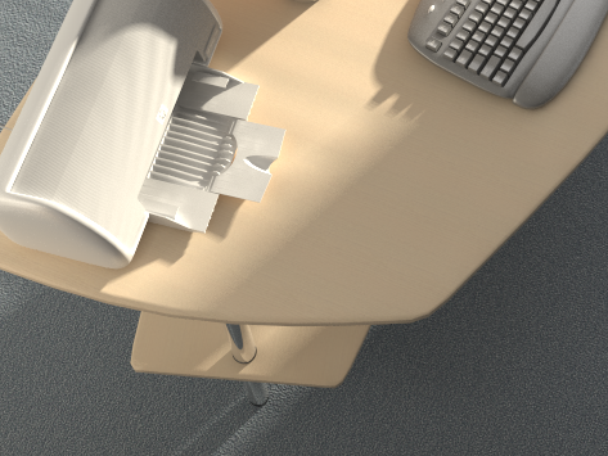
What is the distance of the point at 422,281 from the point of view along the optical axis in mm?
1615

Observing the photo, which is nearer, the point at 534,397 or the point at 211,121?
the point at 211,121

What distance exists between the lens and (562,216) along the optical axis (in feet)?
8.03

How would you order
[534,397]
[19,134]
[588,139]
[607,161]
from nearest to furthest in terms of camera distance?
[19,134]
[588,139]
[534,397]
[607,161]

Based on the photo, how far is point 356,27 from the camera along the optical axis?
1805mm

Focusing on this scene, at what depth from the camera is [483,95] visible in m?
1.74

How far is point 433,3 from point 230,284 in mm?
558

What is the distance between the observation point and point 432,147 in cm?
171

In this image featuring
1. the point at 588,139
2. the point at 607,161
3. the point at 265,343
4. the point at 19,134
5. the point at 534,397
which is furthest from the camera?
the point at 607,161

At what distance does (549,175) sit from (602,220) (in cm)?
81

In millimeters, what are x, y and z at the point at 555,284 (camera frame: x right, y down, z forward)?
(531, 119, 2382)

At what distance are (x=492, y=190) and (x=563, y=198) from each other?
33.4 inches

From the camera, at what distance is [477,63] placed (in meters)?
1.73

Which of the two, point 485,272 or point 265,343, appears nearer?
point 265,343

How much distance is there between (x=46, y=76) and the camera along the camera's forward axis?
1624 millimetres

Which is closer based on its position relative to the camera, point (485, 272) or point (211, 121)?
point (211, 121)

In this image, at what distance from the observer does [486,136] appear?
5.61ft

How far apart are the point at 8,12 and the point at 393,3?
128 cm

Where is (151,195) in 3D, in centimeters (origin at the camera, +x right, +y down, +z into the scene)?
(-22, -5, 168)

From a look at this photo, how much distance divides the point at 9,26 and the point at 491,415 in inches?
57.1

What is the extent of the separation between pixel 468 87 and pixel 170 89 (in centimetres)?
45

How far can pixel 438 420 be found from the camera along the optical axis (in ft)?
7.46

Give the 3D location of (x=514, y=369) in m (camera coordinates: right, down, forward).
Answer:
(0.43, 0.29, 2.31)
